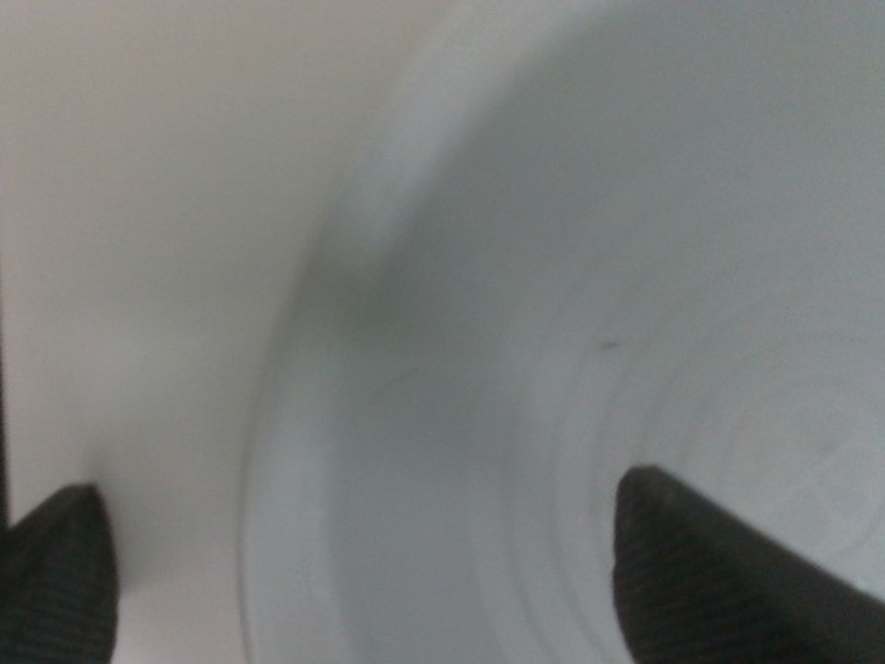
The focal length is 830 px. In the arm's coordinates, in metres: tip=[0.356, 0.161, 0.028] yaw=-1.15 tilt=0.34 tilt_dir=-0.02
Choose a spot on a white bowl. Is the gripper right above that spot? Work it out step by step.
White bowl: pixel (616, 292)
Where the gripper would land: (357, 508)
Error right in the image ≈ 0.044 m
Error up in the image ≈ 0.033 m
Image right, in the arm's axes = (cos(yaw), sin(yaw)) = (cos(-1.15), sin(-1.15)) = (0.408, -0.913)
Image up, in the arm's axes = (-sin(yaw), cos(yaw)) = (0.913, 0.408)
Move = error right · image right + error up · image up = 0.044 · (0.408, -0.913) + 0.033 · (0.913, 0.408) = (0.048, -0.027) m
New position = tip + move = (0.356, 0.161) + (0.048, -0.027) = (0.404, 0.134) m
Distance to move = √(0.048² + (-0.027)²) = 0.055 m
Lined up (within 0.02 m)? 0.055 ≥ 0.02, so no
